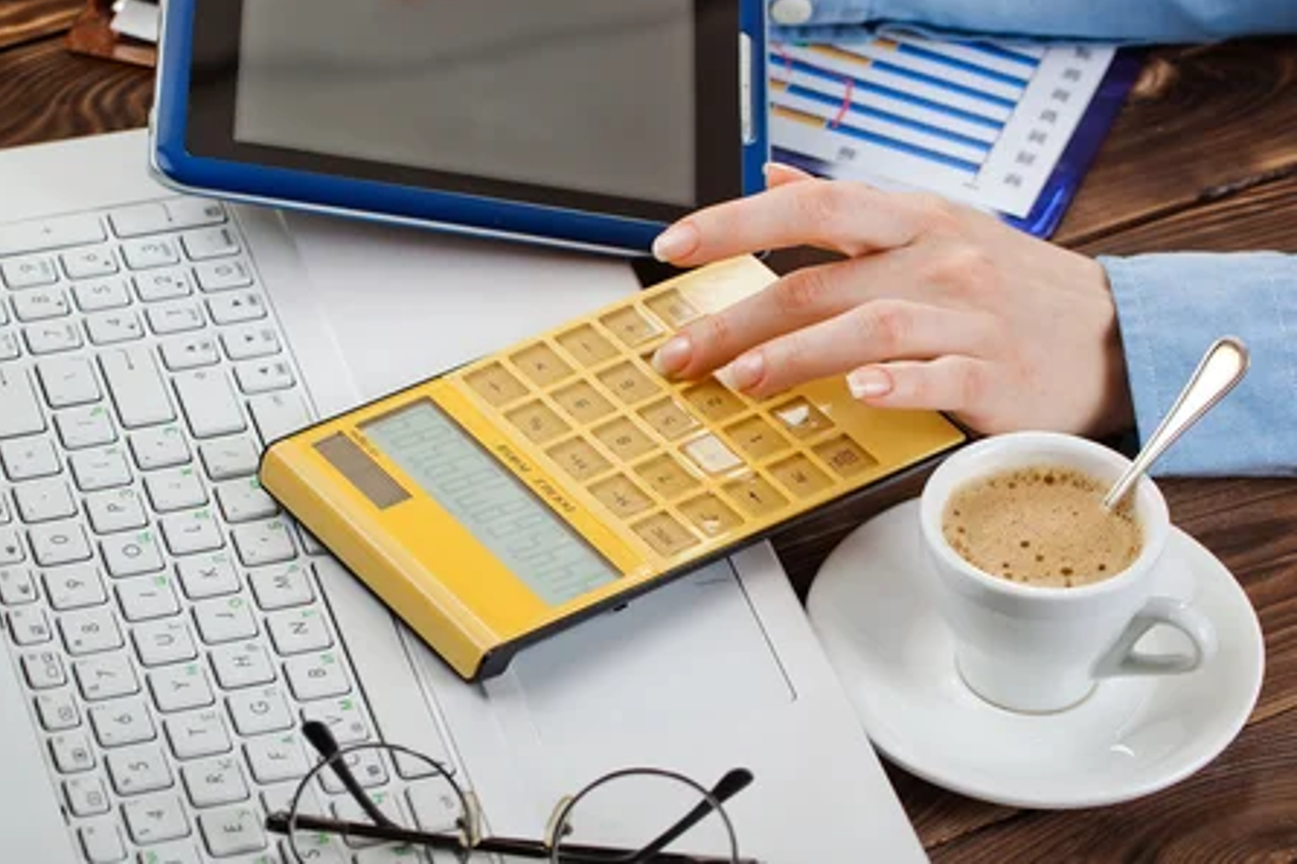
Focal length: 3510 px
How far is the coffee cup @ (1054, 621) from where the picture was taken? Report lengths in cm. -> 96.1 centimetres
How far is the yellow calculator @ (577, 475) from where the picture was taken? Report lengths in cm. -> 102.6 centimetres
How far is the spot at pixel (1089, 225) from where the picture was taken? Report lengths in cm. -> 115.5 centimetres
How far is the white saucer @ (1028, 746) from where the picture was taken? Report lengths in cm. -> 99.1 centimetres
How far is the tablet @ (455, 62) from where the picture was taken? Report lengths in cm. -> 111.9 centimetres
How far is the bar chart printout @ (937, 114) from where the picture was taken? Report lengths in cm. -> 118.8 centimetres
